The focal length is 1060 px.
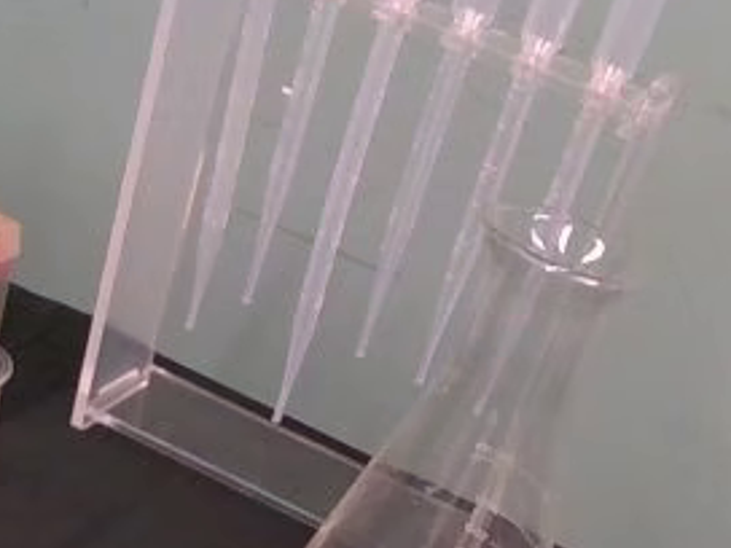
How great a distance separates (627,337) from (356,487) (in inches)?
14.69

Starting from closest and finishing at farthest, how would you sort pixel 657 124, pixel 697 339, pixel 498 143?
1. pixel 657 124
2. pixel 498 143
3. pixel 697 339

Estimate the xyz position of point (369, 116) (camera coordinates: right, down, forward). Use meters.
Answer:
(0.002, -0.051, 0.351)

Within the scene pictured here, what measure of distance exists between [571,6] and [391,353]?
0.402 m

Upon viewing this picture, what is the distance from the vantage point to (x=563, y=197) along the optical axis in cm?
33.5

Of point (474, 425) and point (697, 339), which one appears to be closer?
point (474, 425)

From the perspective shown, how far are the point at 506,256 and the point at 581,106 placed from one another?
0.086m

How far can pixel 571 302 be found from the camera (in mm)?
257

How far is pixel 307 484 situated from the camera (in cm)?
39.3

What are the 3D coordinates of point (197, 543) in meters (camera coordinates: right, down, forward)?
(-0.056, 0.091, 0.352)

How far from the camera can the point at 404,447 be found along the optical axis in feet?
0.951

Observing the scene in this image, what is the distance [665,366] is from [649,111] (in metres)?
0.352

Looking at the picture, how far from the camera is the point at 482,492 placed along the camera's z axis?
0.282 m

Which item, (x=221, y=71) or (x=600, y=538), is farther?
(x=600, y=538)

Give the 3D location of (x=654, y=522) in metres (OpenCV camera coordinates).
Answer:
(0.185, 0.159, 0.657)

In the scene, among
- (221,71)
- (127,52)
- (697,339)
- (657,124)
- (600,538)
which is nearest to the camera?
(657,124)

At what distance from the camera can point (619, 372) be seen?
0.646 m

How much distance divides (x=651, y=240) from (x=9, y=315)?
1.187 feet

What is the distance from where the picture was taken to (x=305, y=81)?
36.0cm

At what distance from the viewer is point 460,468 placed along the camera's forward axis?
0.281m

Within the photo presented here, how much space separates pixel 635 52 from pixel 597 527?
42.9 cm

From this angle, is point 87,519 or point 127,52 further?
point 127,52

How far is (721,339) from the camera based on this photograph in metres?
0.616
